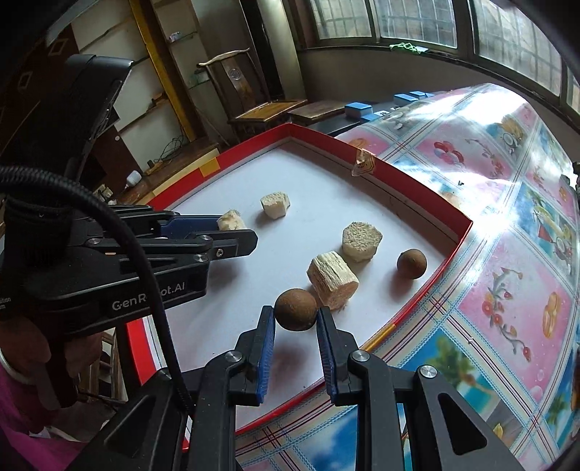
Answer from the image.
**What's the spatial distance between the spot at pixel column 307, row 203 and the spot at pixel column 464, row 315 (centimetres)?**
16.6

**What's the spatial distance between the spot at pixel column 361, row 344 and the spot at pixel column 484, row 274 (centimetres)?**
12.4

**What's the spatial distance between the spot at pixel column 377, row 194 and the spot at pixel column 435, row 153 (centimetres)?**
12.7

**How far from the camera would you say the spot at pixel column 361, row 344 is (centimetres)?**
12.7

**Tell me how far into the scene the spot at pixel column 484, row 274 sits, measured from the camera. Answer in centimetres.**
13.5

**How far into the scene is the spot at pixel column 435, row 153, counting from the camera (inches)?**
8.7

